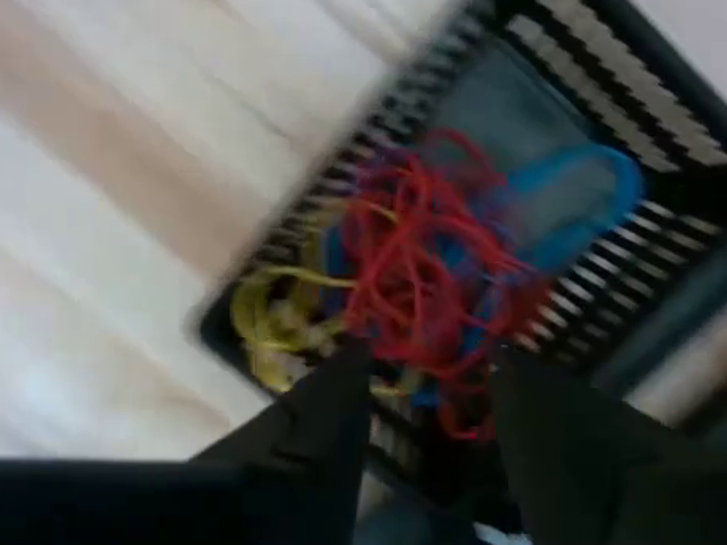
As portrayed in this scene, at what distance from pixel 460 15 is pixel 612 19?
4.3 cm

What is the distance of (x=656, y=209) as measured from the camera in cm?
18.5

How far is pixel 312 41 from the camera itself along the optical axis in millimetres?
191

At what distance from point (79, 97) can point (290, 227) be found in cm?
10.1

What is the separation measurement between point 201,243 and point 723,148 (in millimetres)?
187

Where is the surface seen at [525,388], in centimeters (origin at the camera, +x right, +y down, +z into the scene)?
(2.6, 1.9, 8.2)

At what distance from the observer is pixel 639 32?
0.138m

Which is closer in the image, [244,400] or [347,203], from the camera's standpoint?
[347,203]

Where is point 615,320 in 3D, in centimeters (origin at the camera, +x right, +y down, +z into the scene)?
(8.8, 1.7, 17.5)

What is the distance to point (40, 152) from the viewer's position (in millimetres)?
204

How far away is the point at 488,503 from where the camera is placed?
0.605 feet

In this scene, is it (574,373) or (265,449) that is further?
(574,373)

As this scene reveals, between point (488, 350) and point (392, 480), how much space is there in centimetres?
6.3

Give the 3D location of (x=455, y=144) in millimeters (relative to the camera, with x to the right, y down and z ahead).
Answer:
(35, -49, 195)

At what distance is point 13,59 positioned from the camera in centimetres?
19.5

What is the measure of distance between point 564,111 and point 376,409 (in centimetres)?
13.3

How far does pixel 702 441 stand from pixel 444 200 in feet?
0.480

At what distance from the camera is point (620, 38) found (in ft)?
0.471

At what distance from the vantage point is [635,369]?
18.7cm

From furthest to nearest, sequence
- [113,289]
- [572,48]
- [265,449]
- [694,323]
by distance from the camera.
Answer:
[113,289], [694,323], [572,48], [265,449]

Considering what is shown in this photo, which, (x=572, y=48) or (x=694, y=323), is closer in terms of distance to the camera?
(x=572, y=48)

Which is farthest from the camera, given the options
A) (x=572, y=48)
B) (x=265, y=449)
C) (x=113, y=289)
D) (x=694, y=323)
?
(x=113, y=289)

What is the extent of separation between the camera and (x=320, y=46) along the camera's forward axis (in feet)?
0.627
